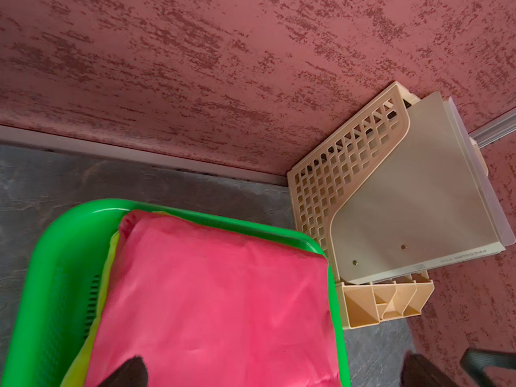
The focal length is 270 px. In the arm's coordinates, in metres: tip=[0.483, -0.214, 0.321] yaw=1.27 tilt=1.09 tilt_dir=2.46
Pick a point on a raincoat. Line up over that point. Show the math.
Raincoat: at (217, 331)
Where the gripper would land: (124, 370)
Error right in the image ≈ 0.057 m
Error up in the image ≈ 0.032 m
Image right, in the arm's axes = (cos(yaw), sin(yaw)) = (cos(1.27), sin(1.27)) = (0.296, 0.955)
Image up, in the arm's axes = (-sin(yaw), cos(yaw)) = (-0.955, 0.296)
Move = error right × image right + error up × image up = 0.057 × (0.296, 0.955) + 0.032 × (-0.955, 0.296) = (-0.014, 0.064) m
Target = tip + move = (0.483, -0.214) + (-0.014, 0.064) = (0.469, -0.150) m
Length of the move = √((-0.014)² + 0.064²) = 0.066 m
Lined up already (within 0.02 m)? 0.066 ≥ 0.02, so no
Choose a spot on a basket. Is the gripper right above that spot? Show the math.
Basket: at (33, 331)
Where the gripper would land: (124, 370)
Error right in the image ≈ -0.089 m
Error up in the image ≈ 0.026 m
Image right, in the arm's axes = (cos(yaw), sin(yaw)) = (cos(1.27), sin(1.27)) = (0.296, 0.955)
Image up, in the arm's axes = (-sin(yaw), cos(yaw)) = (-0.955, 0.296)
Move = error right × image right + error up × image up = -0.089 × (0.296, 0.955) + 0.026 × (-0.955, 0.296) = (-0.051, -0.077) m
Target = tip + move = (0.483, -0.214) + (-0.051, -0.077) = (0.432, -0.291) m
Length of the move = √((-0.051)² + (-0.077)²) = 0.092 m
Lined up (within 0.02 m)? 0.092 ≥ 0.02, so no
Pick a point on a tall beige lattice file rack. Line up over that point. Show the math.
Tall beige lattice file rack: at (341, 179)
Where the gripper would land: (124, 370)
Error right in the image ≈ 0.260 m
Error up in the image ≈ 0.280 m
Image right, in the arm's axes = (cos(yaw), sin(yaw)) = (cos(1.27), sin(1.27)) = (0.296, 0.955)
Image up, in the arm's axes = (-sin(yaw), cos(yaw)) = (-0.955, 0.296)
Move = error right × image right + error up × image up = 0.260 × (0.296, 0.955) + 0.280 × (-0.955, 0.296) = (-0.190, 0.331) m
Target = tip + move = (0.483, -0.214) + (-0.190, 0.331) = (0.293, 0.117) m
Length of the move = √((-0.190)² + 0.331²) = 0.382 m
Lined up already (within 0.02 m)? 0.382 ≥ 0.02, so no
